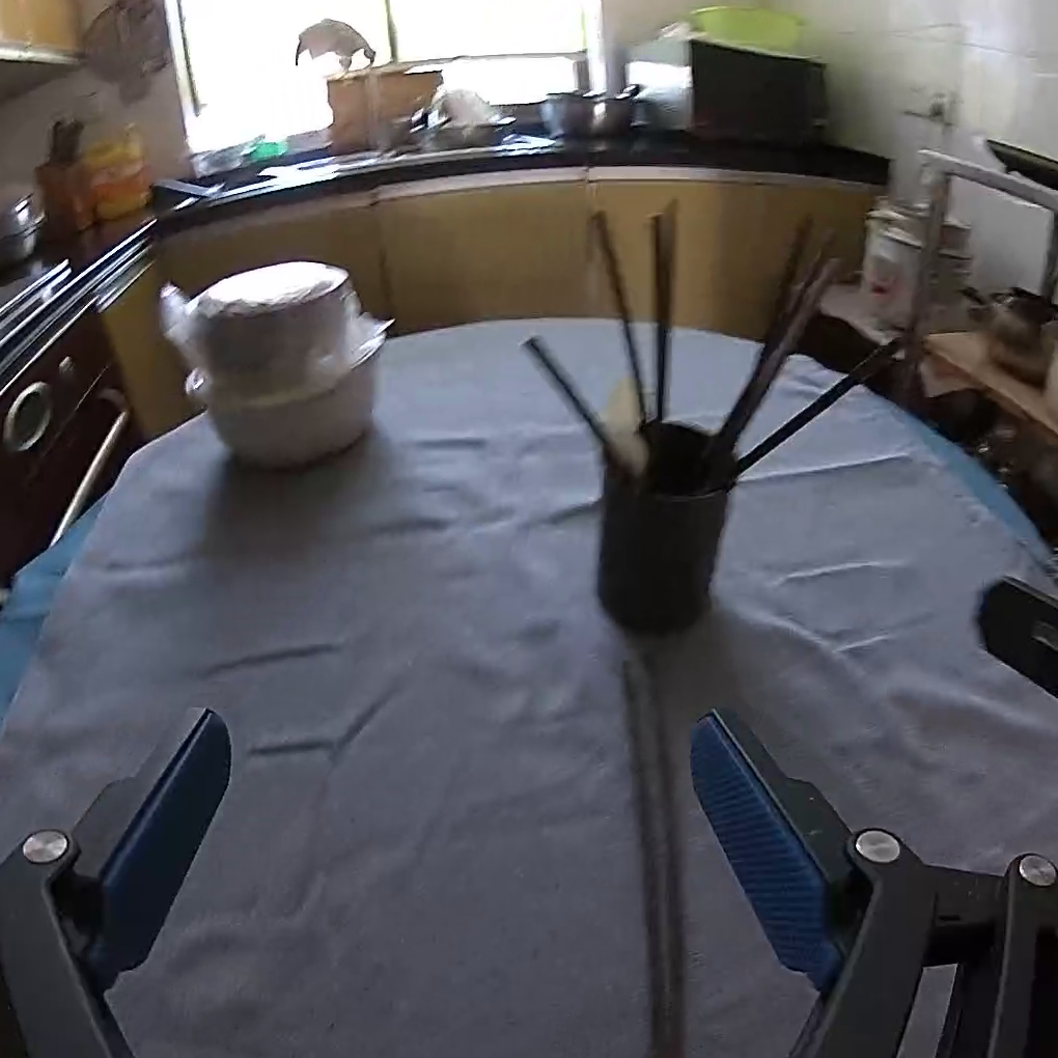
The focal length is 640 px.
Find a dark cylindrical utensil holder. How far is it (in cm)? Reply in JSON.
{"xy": [661, 526], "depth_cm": 31.8}
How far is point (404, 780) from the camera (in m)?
0.311
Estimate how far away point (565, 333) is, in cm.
73.7
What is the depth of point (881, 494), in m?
0.445
